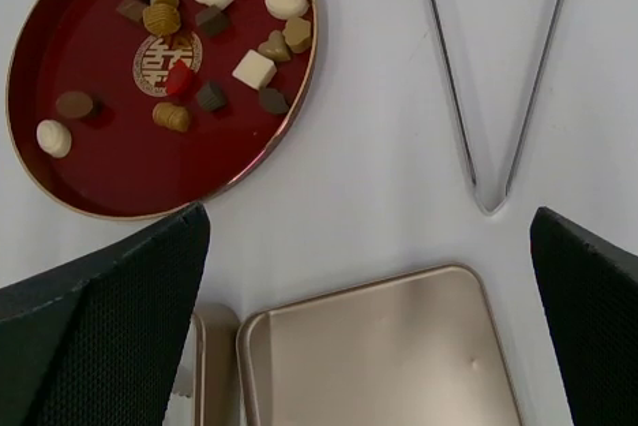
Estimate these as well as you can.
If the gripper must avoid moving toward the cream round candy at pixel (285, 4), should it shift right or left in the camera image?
right
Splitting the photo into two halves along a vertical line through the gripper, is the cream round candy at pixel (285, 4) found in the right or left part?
left
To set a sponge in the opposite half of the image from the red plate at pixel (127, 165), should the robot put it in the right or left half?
right
